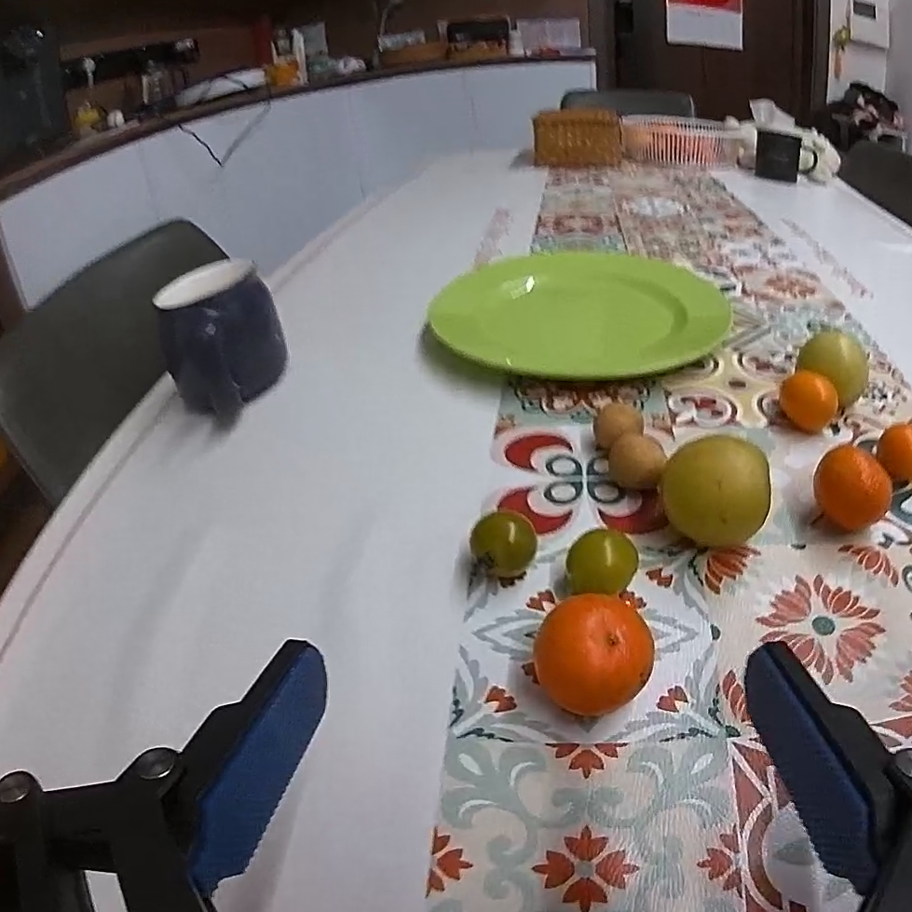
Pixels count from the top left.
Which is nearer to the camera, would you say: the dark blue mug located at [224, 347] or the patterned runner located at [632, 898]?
The patterned runner
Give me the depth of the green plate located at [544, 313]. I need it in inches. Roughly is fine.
17 inches
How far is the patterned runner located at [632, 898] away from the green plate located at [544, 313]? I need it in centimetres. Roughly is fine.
39 centimetres
